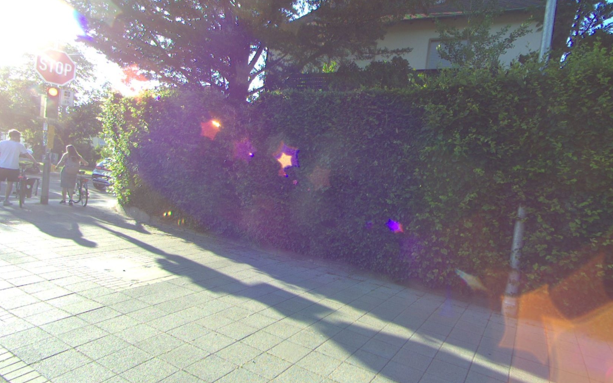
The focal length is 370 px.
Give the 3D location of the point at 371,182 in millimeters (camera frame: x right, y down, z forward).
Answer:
(1000, -127, 5667)

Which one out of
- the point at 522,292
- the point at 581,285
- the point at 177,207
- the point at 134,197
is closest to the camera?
the point at 581,285

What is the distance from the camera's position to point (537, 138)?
14.6ft

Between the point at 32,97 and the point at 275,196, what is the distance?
3396 cm

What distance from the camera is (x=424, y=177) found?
5.32 meters

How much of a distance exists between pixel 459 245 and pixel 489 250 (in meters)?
0.38

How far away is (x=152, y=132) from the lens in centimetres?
802

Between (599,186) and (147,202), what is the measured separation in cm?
848

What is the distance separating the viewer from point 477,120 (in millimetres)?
4848

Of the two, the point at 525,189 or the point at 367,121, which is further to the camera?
the point at 367,121

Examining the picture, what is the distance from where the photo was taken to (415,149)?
5.30 meters

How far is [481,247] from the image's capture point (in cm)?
487

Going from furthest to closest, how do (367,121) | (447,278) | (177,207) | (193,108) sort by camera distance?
1. (177,207)
2. (193,108)
3. (367,121)
4. (447,278)

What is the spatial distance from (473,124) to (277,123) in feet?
10.5

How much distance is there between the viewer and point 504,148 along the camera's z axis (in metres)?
4.68

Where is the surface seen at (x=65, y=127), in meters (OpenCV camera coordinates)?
(-19.69, -4.99, 31.37)

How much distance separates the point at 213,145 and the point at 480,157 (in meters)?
4.87

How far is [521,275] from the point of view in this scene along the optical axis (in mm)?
4573

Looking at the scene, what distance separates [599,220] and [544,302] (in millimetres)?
1152

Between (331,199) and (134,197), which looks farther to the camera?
(134,197)

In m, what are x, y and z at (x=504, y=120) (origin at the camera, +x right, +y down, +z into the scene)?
(2.53, -0.87, 4.66)

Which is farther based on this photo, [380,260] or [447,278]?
[380,260]

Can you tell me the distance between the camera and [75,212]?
31.4 feet
